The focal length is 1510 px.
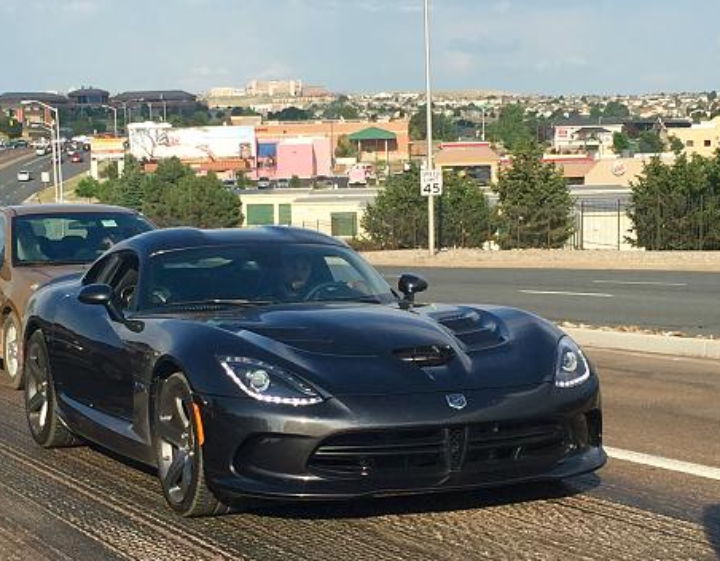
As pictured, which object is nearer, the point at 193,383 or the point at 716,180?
the point at 193,383

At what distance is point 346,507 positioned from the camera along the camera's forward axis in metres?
7.55

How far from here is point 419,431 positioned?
6790 millimetres

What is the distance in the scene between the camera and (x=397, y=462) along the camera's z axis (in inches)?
268

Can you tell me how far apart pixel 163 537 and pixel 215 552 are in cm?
44

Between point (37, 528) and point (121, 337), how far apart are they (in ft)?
4.14

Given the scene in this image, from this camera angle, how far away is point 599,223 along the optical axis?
5807cm

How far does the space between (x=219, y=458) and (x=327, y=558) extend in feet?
2.51

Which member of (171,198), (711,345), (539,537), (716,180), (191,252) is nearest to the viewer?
(539,537)

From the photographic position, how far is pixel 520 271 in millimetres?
33241

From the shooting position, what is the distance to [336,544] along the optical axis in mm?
6793

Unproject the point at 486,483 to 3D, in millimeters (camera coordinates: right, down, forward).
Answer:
(587, 941, 6977)

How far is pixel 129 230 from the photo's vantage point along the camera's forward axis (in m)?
13.8

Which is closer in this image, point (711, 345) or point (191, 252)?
point (191, 252)

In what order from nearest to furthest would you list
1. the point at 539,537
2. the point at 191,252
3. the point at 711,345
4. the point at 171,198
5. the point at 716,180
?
the point at 539,537
the point at 191,252
the point at 711,345
the point at 716,180
the point at 171,198

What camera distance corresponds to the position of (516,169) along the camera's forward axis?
2071 inches

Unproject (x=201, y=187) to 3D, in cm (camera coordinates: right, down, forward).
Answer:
(-728, -428, 6925)

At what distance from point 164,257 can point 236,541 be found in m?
2.26

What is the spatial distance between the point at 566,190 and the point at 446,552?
46.5 meters

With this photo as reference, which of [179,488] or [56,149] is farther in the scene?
[56,149]

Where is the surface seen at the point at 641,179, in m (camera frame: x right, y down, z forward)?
(9.13, -3.28, 49.15)

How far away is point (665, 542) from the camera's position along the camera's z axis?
667cm

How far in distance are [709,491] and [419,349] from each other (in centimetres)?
181
